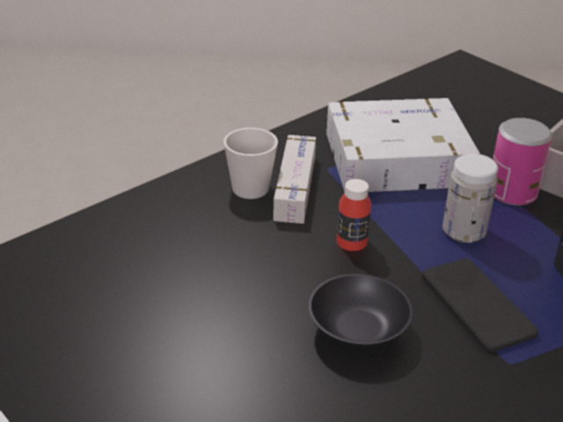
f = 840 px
<question>How far does the camera sit from the bottle @ <354, 216>?
Options: 66 centimeters | 320 centimeters | 111 centimeters | 189 centimeters</question>
<answer>111 centimeters</answer>
<question>Tell me how far into the scene the surface at <167, 157> sits, measured from the camera.
Options: 139 centimeters | 292 centimeters | 613 centimeters | 1288 centimeters</question>
<answer>292 centimeters</answer>
<question>Who is nearer to the camera, the bowl @ <360, 310> or the cup @ <250, 167>?
Options: the bowl | the cup</question>
<answer>the bowl</answer>
<question>Does the phone @ <479, 305> appear closer to the camera than the surface at <103, 69> in this picture?
Options: Yes | No</question>
<answer>Yes</answer>
